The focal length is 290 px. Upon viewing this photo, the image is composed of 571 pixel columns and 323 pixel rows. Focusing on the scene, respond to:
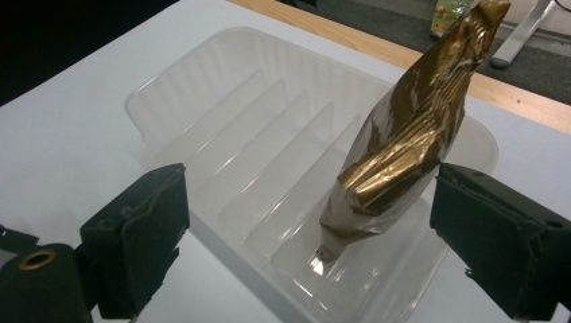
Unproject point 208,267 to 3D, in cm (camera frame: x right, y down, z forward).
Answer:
(-6.3, 8.6, 23.8)

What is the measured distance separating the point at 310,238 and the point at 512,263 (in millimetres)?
144

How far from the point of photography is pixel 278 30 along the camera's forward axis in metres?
0.41

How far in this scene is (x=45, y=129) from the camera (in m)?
0.35

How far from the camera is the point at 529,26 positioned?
1.16 m

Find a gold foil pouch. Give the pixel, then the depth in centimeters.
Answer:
(404, 147), 8.5 centimeters

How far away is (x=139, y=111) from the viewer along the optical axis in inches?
9.37

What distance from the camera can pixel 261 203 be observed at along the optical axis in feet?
0.69

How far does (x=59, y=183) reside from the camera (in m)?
0.30

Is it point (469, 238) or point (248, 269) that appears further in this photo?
point (248, 269)

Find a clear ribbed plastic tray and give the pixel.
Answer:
[222,101]

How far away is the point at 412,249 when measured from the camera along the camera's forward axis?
8.81 inches

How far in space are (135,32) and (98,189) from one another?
284 mm

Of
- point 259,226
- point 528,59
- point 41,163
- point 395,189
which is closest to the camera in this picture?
point 395,189

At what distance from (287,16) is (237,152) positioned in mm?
320

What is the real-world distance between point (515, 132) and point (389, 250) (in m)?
0.17

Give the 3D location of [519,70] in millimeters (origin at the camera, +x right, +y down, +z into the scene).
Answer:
(879, -340, 1090)

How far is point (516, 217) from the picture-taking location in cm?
6.4
